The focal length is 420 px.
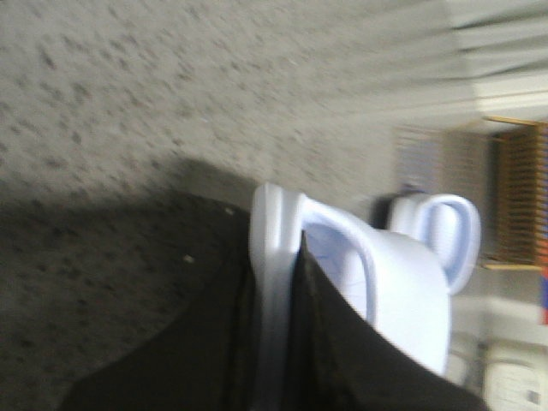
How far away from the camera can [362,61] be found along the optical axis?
31.4 cm

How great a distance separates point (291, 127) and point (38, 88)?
132mm

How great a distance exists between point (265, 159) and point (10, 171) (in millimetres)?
113

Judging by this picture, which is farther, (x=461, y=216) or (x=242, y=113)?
(x=461, y=216)

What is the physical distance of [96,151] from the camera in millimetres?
117

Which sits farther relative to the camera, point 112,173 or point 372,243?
point 372,243

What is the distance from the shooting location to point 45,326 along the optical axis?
0.10m

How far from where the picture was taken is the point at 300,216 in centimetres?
12.6

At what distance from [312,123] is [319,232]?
8.5 cm

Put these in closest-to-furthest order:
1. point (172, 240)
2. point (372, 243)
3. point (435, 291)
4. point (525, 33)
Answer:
1. point (172, 240)
2. point (372, 243)
3. point (435, 291)
4. point (525, 33)

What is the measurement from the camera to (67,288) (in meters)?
0.11

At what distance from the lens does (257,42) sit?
0.618 ft

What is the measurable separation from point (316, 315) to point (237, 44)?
0.13m

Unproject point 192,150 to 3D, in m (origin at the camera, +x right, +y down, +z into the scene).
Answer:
(-0.030, -0.013, 0.150)

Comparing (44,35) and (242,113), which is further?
(242,113)

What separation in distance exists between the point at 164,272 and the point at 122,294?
18 millimetres

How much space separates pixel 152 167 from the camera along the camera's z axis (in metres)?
0.13

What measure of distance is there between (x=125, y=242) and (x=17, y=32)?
0.06 metres

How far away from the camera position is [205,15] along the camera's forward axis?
157mm

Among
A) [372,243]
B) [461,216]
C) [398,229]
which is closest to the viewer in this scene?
[372,243]

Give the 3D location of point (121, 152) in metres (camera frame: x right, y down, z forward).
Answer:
(-0.045, -0.010, 0.124)

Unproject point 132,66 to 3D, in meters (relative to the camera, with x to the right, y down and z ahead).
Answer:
(-0.043, -0.036, 0.128)

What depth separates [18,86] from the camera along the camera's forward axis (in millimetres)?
99
